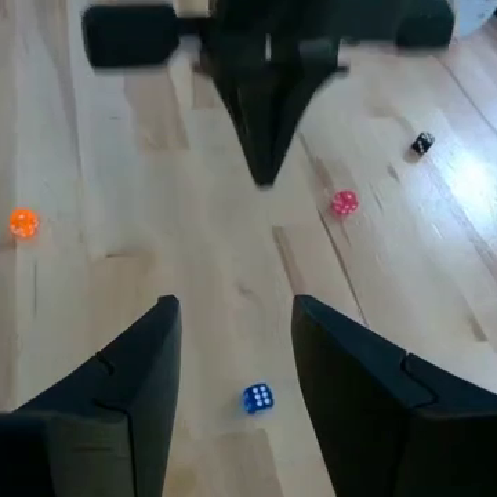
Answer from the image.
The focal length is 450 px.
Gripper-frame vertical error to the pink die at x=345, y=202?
35 millimeters down

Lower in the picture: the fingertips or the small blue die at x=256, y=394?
the small blue die at x=256, y=394

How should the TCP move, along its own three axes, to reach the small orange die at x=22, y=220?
128 millimeters left, 31 millimeters down, 183 millimeters forward

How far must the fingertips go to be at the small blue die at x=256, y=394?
161 millimeters

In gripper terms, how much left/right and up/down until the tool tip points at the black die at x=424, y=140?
185 millimeters right, 3 millimeters up

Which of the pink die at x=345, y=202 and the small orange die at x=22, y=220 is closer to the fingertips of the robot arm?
the small orange die

